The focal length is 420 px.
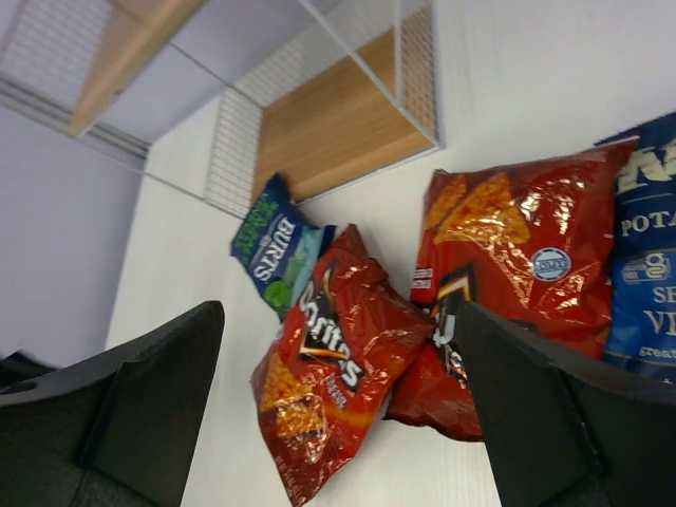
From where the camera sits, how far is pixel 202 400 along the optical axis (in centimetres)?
13.0

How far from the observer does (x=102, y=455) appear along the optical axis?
7.7 centimetres

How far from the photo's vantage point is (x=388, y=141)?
0.45 metres

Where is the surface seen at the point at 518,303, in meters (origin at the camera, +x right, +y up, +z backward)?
(0.120, -0.031, -0.281)

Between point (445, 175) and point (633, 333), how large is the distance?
0.17 metres

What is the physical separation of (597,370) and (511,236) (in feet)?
0.69

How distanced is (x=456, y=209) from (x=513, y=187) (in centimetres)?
4.3

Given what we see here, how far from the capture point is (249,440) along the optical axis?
47.0cm

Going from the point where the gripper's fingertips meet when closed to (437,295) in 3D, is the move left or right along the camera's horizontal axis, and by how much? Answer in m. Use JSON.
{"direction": "right", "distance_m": 0.072}

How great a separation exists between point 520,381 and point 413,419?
9.90 inches

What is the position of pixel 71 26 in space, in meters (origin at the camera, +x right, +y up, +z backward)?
(-0.448, 0.382, -0.676)

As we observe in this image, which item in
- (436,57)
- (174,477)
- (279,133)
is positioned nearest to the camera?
(174,477)

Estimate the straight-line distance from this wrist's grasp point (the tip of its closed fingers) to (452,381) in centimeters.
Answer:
16.8

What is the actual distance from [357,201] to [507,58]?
205 mm

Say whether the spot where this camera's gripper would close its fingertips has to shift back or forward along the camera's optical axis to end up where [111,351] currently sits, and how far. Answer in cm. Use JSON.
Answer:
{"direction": "back", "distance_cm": 5.0}

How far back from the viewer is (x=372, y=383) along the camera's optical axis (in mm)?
330

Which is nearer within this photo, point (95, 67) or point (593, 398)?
point (593, 398)

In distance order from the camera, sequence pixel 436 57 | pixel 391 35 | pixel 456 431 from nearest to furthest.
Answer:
pixel 456 431 → pixel 436 57 → pixel 391 35

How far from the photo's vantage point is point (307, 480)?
1.206ft

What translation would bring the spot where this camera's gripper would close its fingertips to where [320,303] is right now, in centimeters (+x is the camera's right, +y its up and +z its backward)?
(-1.8, -2.3, -23.5)

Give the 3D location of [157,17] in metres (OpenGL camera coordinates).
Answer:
(-0.135, 0.176, -0.299)

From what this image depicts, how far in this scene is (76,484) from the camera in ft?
0.23

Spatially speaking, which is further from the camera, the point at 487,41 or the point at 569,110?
the point at 487,41

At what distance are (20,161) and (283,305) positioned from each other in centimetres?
68.9

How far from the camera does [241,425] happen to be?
0.49 m

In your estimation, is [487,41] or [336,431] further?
[487,41]

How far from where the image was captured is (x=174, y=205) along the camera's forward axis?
78.0 cm
